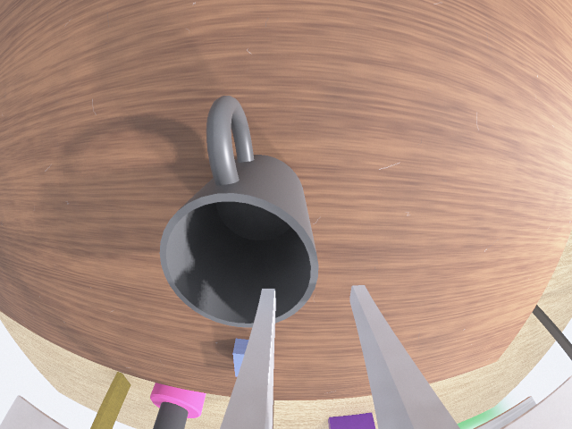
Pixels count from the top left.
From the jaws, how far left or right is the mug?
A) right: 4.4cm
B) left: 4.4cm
B

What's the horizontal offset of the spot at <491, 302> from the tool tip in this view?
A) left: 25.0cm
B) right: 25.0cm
B

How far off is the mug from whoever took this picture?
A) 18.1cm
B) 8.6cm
A

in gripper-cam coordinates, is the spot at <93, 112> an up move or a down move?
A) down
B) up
B

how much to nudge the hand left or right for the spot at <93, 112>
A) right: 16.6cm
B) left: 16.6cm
B

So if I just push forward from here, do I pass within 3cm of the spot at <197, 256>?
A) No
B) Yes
A

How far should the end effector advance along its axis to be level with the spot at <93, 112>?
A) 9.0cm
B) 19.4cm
A

